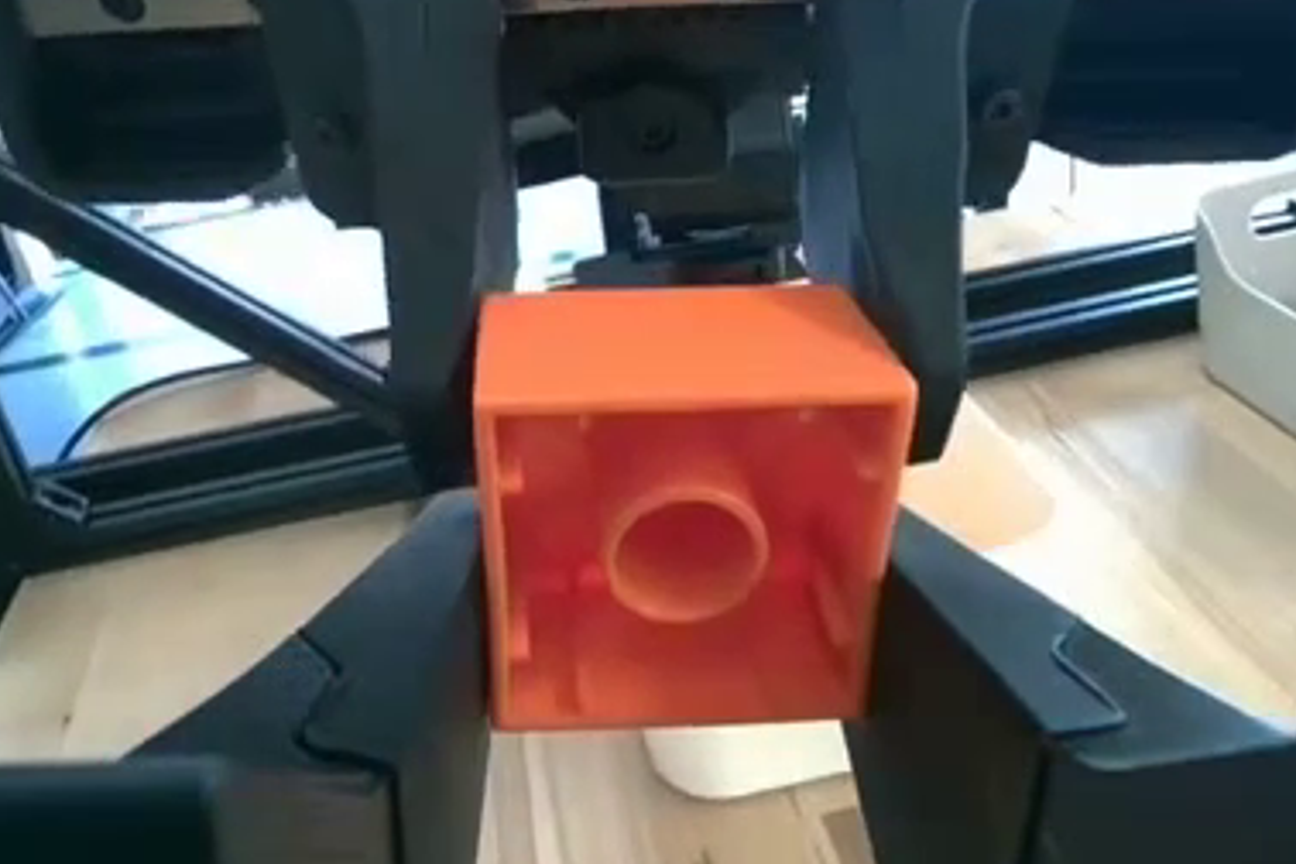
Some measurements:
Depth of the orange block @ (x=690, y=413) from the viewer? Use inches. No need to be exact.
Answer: 3 in
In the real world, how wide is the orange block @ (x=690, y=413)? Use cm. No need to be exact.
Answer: 3 cm
